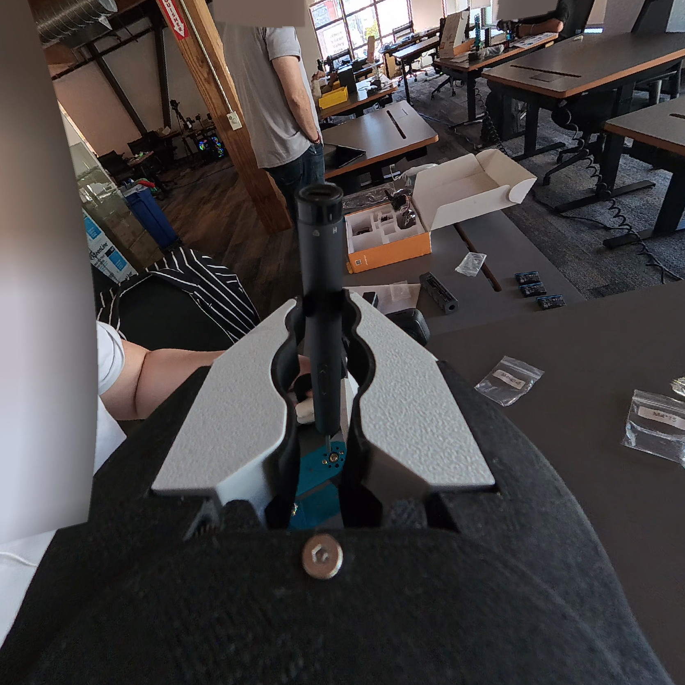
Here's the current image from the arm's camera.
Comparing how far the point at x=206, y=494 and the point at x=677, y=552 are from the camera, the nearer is the point at x=206, y=494.
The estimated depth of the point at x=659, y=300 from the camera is 37.1 centimetres.
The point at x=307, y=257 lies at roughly 12.5 centimetres from the camera.
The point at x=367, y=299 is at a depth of 105.7 centimetres.
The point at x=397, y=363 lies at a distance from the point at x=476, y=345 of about 33.5 centimetres.
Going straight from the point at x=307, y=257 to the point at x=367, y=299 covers 94.2 centimetres.
